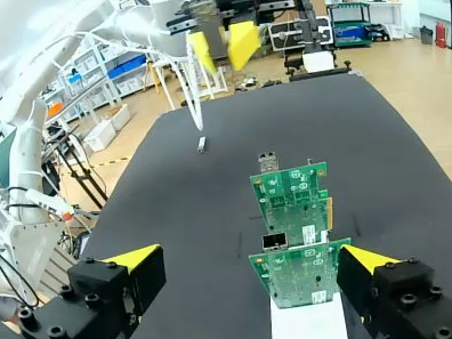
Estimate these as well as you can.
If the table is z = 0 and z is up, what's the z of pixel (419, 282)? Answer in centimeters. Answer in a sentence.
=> Pixel (419, 282) is 20.1 cm above the table.
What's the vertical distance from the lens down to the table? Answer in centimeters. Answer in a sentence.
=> The lens's height over the table is 27.8 cm.
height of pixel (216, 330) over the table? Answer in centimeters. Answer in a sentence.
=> Measured up from the table, pixel (216, 330) is at 0.0 cm.
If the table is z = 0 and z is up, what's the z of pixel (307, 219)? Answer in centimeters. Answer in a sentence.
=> Pixel (307, 219) is 7.8 cm above the table.
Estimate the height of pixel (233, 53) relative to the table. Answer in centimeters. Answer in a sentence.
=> Measured up from the table, pixel (233, 53) is at 24.3 cm.
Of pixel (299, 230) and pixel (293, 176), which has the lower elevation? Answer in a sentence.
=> The one that's lower is pixel (299, 230).
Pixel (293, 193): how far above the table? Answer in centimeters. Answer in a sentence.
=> Measured up from the table, pixel (293, 193) is at 11.8 cm.
